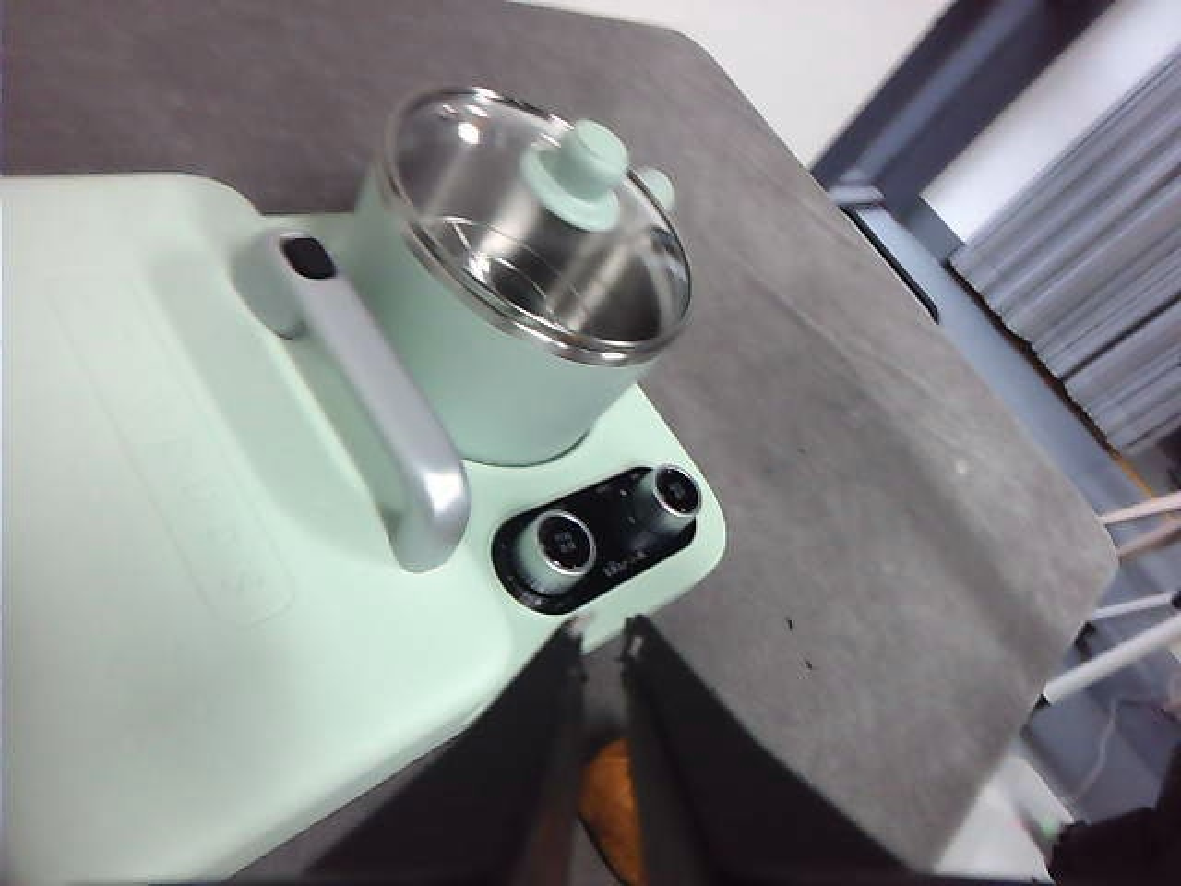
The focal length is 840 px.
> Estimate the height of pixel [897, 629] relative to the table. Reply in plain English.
Relative to the table, the height of pixel [897, 629] is 0.0 centimetres.
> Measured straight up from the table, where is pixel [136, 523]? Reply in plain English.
Pixel [136, 523] is 8.9 centimetres above the table.
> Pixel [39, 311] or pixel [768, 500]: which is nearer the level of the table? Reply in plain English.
The one that's lower is pixel [768, 500].
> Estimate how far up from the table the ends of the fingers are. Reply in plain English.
The tool tip's height over the table is 25.2 centimetres.
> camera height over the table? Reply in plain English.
The camera is 34.8 centimetres above the table.
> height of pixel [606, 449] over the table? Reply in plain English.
Pixel [606, 449] is 5.6 centimetres above the table.
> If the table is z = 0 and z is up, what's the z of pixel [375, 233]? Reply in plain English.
Relative to the table, the height of pixel [375, 233] is 12.2 centimetres.
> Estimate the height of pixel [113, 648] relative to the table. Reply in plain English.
Relative to the table, the height of pixel [113, 648] is 8.8 centimetres.
